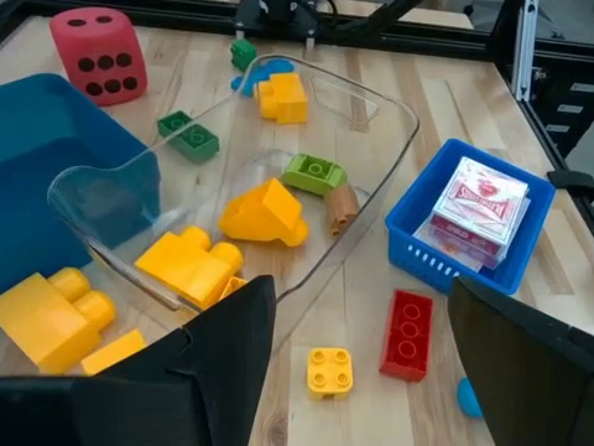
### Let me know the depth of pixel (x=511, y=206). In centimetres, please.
About 34.1 cm.

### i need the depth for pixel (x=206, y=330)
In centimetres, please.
About 7.4 cm.

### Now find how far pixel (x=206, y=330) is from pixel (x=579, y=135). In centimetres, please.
About 87.2 cm.

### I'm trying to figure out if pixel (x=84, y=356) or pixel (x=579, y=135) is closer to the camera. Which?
Pixel (x=84, y=356).

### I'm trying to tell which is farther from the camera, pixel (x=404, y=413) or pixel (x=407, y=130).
Pixel (x=407, y=130).

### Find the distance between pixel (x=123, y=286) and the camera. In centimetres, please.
About 34.0 cm.

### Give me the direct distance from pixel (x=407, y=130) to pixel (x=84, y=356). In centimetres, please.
About 41.5 cm.

